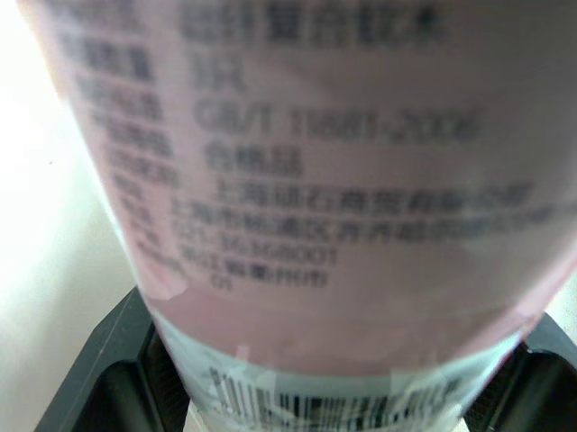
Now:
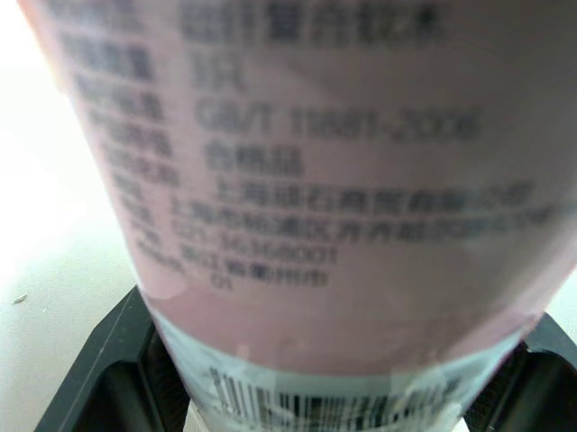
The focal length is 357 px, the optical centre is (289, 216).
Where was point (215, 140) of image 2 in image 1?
moved
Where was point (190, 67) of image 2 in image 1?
moved
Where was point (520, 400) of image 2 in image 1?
on the gripper
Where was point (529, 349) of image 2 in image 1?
on the gripper
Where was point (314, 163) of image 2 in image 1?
moved
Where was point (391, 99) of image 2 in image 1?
moved
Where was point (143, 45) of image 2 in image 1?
moved
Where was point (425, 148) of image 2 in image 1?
moved
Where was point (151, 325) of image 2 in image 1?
on the gripper
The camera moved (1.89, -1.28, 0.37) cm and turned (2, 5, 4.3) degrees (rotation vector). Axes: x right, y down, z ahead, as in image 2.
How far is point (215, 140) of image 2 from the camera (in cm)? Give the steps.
Match in image 1: it moved, so can't triangulate
Depth: about 4.4 cm
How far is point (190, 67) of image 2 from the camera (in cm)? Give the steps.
Match in image 1: it moved, so can't triangulate
Depth: about 4.1 cm
